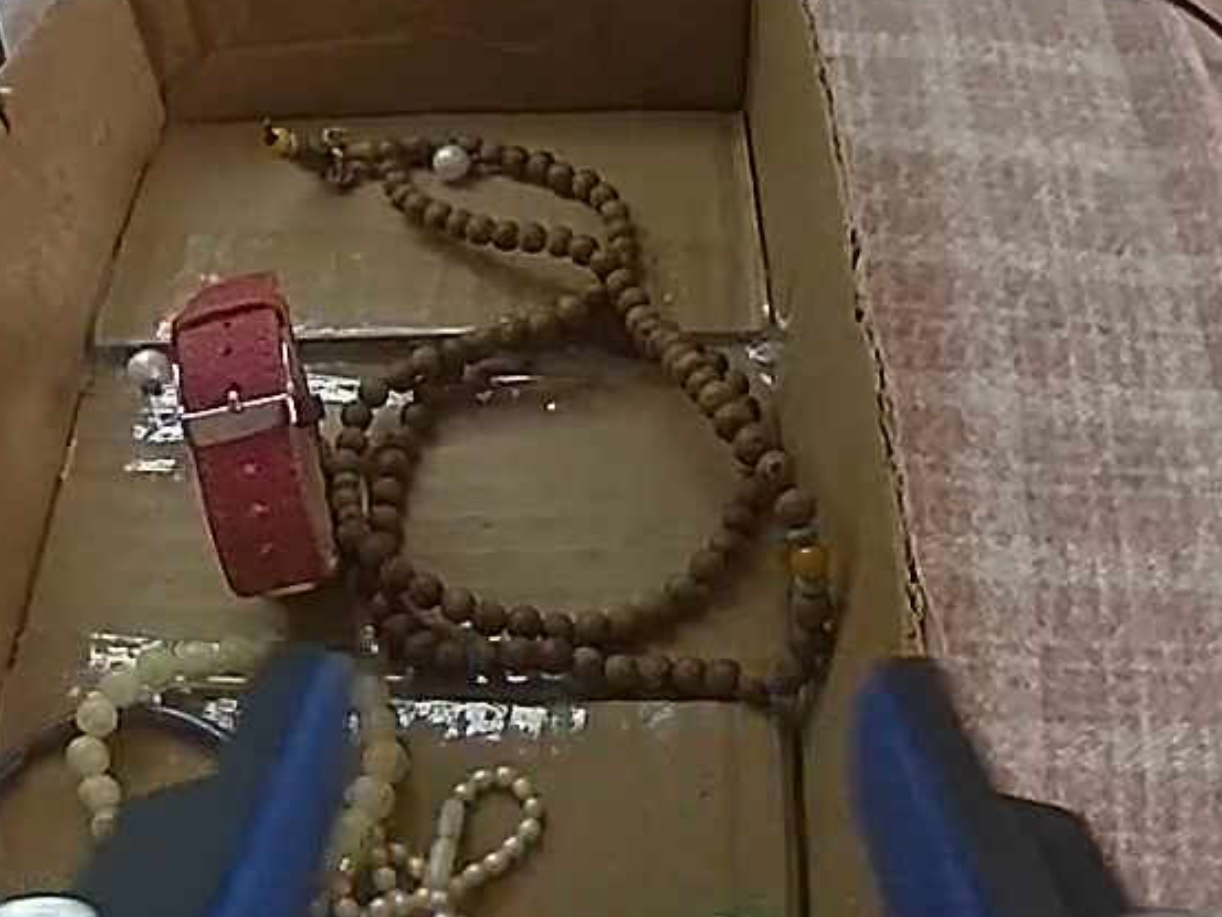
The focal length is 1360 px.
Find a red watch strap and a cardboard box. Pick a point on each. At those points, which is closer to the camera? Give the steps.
Red watch strap: at (246, 416), depth ≈ 22.1 cm
Cardboard box: at (1, 524), depth ≈ 25.6 cm
Depths: 22.1 < 25.6
Closer to the camera: red watch strap
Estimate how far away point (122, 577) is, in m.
0.263
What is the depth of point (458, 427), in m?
0.282
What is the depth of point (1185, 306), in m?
0.297
